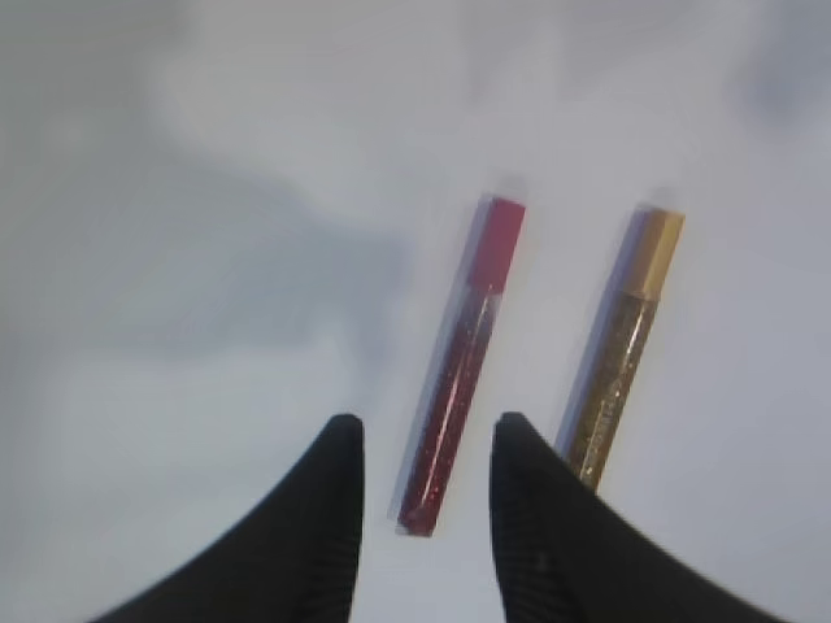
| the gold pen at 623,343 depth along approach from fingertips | 0.101 m |
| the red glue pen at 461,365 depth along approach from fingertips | 0.100 m |
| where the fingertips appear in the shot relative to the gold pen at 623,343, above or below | below |
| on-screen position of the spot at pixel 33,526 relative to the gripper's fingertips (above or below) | below |
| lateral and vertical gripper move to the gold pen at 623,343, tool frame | 0.069 m right; 0.025 m down |
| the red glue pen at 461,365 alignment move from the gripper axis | 0.013 m right; 0.033 m down |
